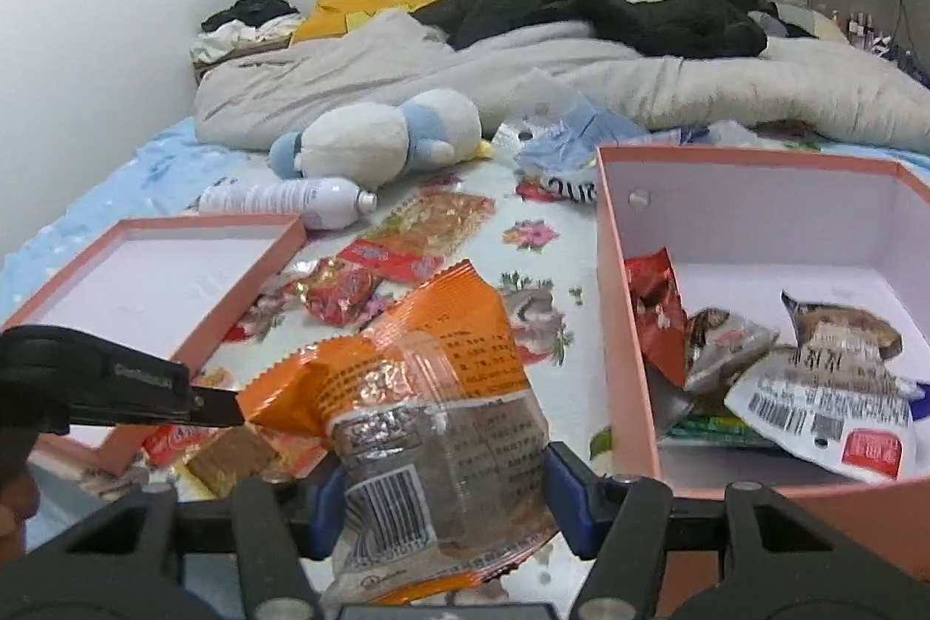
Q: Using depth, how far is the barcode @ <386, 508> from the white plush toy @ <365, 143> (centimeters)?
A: Approx. 53.6 centimeters.
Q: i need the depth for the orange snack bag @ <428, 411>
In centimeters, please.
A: Approx. 12.4 centimeters.
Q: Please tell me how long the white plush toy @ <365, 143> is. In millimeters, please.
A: Approx. 265 millimeters.
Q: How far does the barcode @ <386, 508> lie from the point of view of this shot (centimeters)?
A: Approx. 11.6 centimeters.
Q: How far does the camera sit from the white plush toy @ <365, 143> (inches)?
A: Approx. 23.1 inches.
